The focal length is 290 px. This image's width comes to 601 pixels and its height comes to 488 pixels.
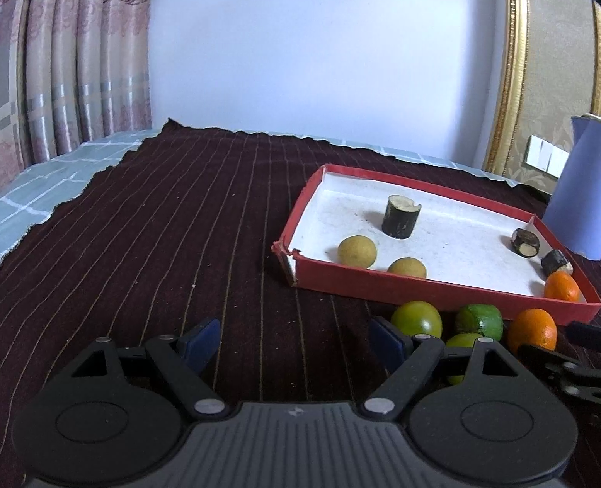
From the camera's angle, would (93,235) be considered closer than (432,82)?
Yes

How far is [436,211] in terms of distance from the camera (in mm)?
343

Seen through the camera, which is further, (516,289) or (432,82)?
(432,82)

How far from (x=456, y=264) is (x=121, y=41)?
1260 millimetres

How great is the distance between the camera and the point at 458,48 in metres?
0.626

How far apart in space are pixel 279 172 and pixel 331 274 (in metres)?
0.255

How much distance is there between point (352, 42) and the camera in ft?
2.360

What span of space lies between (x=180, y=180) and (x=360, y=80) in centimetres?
68.6

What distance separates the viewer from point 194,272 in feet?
0.706

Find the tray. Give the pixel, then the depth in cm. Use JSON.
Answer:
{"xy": [433, 290], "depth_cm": 18.2}

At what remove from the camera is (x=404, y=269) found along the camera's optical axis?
0.202 meters

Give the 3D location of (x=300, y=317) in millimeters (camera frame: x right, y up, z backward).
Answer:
(0, -49, -190)

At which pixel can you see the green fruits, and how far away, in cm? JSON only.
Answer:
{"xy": [416, 319], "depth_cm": 16.0}

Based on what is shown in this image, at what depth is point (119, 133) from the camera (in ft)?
2.189

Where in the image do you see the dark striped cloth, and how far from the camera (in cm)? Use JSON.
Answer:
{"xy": [162, 234], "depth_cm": 25.5}

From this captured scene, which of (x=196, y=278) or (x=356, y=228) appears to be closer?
(x=196, y=278)

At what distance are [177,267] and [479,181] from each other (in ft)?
1.862

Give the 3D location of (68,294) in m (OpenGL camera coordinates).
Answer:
(-0.183, -0.039, -0.172)

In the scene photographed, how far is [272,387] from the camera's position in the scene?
0.469 feet

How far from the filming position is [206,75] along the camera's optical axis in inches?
34.66
